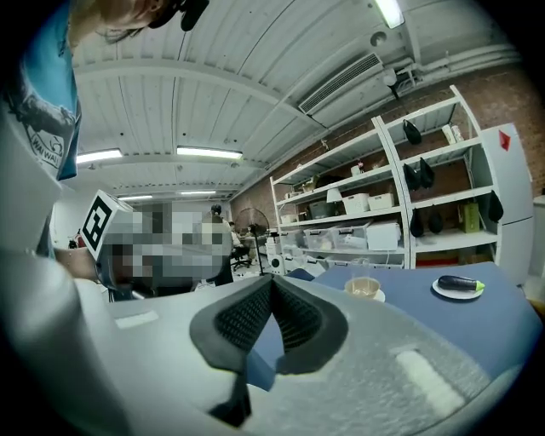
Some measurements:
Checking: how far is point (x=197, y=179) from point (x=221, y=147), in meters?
About 1.99 meters.
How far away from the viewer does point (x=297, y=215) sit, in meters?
About 2.13 meters.
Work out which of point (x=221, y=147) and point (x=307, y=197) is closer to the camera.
Point (x=307, y=197).
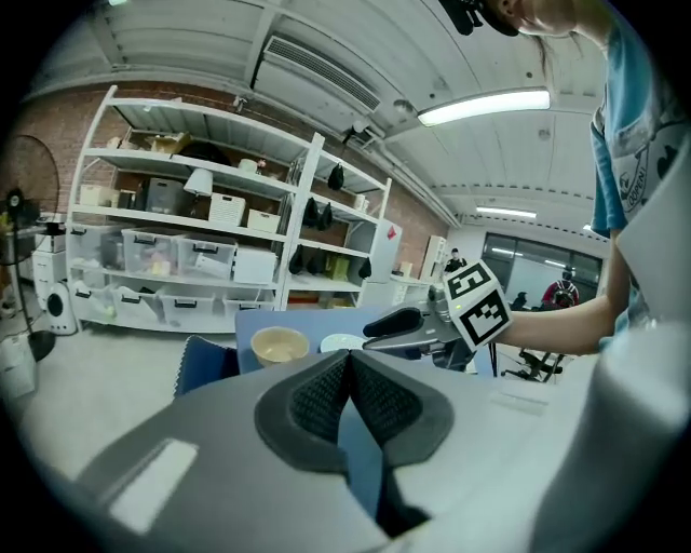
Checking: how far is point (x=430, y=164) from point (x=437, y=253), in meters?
About 2.16 meters.
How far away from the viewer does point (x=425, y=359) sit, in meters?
About 0.43 meters.
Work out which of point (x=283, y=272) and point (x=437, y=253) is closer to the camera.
Point (x=283, y=272).
